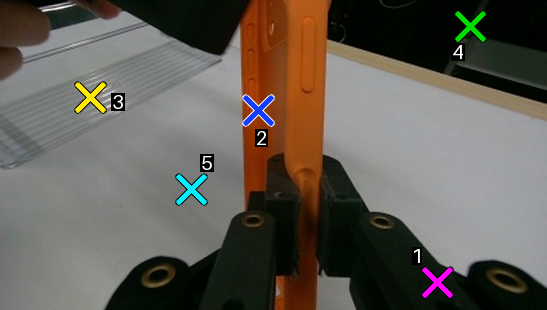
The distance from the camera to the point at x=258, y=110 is 13 cm.
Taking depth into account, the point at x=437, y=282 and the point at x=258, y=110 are 10 cm apart.
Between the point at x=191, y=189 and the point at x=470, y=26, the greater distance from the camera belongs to the point at x=470, y=26.
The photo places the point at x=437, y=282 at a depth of 5 cm.
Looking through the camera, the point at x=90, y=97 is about 29 cm away.
